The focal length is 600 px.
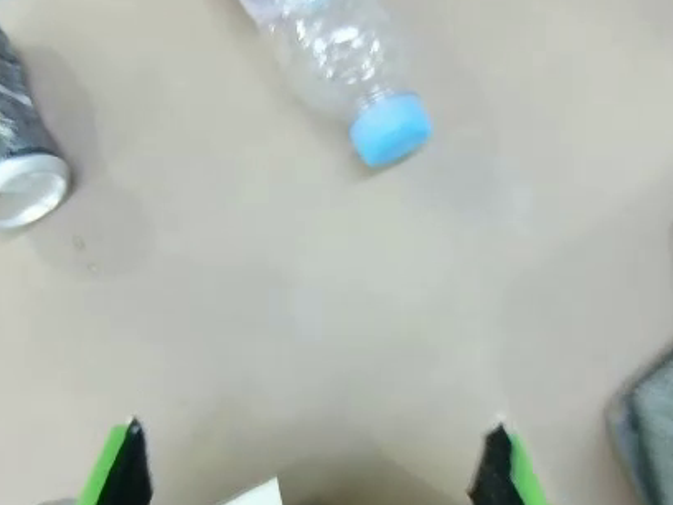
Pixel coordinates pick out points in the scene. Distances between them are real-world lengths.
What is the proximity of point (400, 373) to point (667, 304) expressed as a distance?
132 mm

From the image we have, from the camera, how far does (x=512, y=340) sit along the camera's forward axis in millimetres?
255

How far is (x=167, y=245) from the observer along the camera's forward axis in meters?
0.270

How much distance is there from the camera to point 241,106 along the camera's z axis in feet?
0.909

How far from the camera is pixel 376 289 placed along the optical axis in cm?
26.2

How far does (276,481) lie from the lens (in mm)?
237

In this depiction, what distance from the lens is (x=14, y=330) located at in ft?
0.881

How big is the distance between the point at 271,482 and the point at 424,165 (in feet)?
0.505

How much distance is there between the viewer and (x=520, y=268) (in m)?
0.259

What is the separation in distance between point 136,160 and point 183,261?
56 millimetres

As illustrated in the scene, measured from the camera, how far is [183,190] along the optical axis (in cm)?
27.3

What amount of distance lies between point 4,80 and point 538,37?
0.264 metres

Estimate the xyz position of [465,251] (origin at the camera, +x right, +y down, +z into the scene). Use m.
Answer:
(0.057, -0.001, 0.262)

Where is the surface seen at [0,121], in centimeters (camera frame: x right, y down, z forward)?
(-15.2, -6.3, 24.0)

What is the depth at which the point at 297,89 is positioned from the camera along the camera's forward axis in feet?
0.873

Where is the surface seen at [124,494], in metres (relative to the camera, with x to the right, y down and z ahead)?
(-0.044, 0.051, 0.113)

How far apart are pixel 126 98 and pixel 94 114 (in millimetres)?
18

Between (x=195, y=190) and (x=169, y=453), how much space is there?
0.123 m
